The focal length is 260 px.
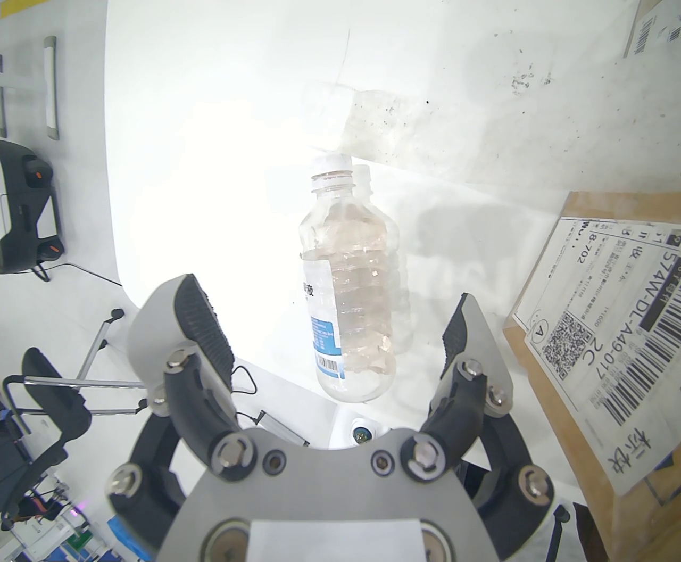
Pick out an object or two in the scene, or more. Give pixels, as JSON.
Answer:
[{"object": "clear bottle", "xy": [346, 287]}]

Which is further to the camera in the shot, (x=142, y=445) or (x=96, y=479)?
(x=96, y=479)

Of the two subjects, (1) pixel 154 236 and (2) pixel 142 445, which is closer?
(2) pixel 142 445

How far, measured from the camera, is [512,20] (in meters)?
0.139

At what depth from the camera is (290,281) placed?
255mm

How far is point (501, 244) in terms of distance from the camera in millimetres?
182

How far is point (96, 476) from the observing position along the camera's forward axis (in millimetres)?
2238

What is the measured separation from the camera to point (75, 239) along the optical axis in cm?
133.2

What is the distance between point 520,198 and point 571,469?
261mm

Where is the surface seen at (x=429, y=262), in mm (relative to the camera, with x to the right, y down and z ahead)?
(79, -16, 204)

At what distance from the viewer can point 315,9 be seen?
173mm

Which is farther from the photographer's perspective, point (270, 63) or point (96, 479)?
point (96, 479)

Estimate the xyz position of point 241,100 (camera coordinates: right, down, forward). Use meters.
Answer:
(-0.078, -0.157, 0.213)

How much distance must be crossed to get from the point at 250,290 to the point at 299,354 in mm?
88

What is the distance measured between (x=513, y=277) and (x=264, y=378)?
46.60 inches

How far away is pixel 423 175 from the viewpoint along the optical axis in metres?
0.186

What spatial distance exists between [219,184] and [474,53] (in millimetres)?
228

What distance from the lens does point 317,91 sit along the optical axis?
7.52 inches
